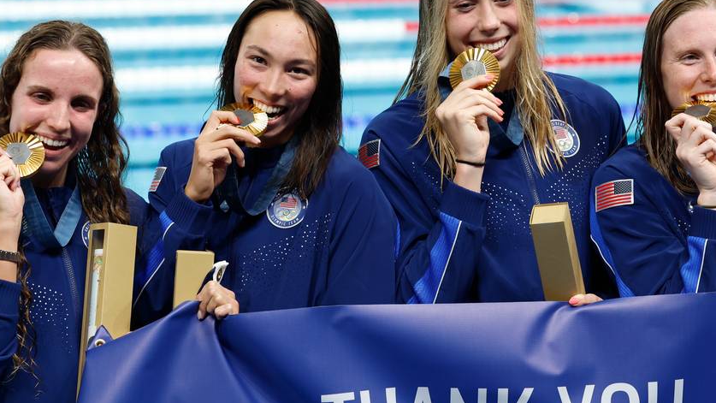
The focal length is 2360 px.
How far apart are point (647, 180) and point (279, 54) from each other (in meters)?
0.76

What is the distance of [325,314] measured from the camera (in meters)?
4.02

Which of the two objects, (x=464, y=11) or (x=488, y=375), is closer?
(x=488, y=375)

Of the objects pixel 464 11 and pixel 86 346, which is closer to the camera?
pixel 86 346

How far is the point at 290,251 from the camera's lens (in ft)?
14.7

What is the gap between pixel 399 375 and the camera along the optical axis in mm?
4061

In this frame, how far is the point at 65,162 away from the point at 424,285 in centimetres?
74

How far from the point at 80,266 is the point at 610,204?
1052 millimetres

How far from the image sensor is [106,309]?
393 centimetres

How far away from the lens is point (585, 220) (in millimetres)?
4878

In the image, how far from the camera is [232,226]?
14.9ft

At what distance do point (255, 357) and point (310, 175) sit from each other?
24.0 inches

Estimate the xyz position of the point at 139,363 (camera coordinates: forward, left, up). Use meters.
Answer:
(3.91, 0.36, -0.27)

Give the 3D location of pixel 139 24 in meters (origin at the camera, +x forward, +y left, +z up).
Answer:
(19.98, 1.85, 1.50)

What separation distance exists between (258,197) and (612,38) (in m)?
15.1

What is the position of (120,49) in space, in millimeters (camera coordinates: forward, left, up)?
(18510, 1861, 1192)

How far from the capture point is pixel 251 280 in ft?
14.6

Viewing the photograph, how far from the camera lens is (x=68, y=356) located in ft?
13.8

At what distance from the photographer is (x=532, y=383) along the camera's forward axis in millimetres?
4043

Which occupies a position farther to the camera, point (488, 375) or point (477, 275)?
point (477, 275)

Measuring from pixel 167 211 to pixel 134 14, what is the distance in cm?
1638
